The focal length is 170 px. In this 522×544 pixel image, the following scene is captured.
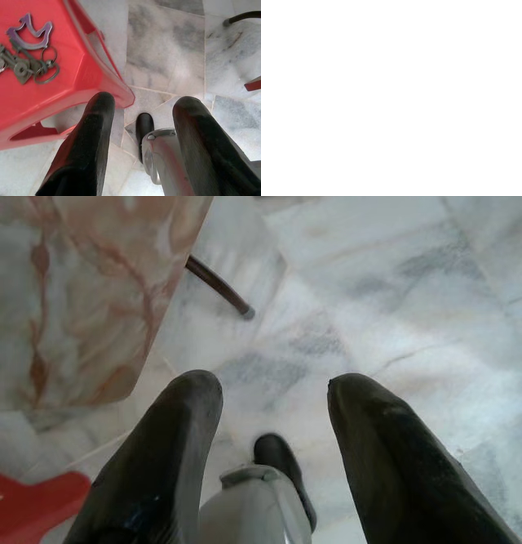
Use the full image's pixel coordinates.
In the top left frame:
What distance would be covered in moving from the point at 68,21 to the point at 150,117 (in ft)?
1.616

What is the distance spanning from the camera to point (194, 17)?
0.682 metres

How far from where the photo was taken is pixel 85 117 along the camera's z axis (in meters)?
0.072

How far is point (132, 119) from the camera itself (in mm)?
662

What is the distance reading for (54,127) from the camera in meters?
0.672

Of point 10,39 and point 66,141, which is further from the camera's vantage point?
point 10,39

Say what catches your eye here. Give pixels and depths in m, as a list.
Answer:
- red plastic stool (81,78): 0.219 m

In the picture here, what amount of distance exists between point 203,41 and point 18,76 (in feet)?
2.215

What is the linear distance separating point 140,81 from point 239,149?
0.617 meters

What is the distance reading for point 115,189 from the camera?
2.134 feet

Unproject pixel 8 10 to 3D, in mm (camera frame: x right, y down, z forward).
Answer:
(-162, -117, 218)

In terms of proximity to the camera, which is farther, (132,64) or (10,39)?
(132,64)

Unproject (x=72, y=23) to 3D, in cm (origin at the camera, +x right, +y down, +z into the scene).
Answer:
(-7.9, -10.1, 22.0)

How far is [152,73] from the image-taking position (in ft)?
2.208

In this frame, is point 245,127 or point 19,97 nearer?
point 19,97

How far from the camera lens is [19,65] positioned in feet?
0.656

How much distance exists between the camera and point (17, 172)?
2.199ft

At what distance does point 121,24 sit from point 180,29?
0.248m
